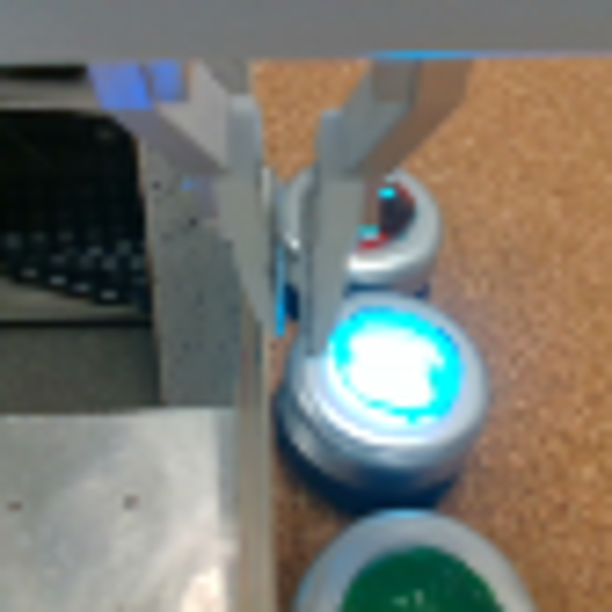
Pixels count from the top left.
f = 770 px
Q: depth from camera for the lit lamp at (382, 375)
Measure in centimeters.
A: 24.5 cm
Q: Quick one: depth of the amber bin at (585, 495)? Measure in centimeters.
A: The camera can't see the amber bin from here.
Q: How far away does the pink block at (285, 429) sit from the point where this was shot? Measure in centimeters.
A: This image doesn't seem to have a pink block in it.
Q: What's the range from the camera to the surface at (557, 535)? Measure in centimeters.
A: 25.9 cm
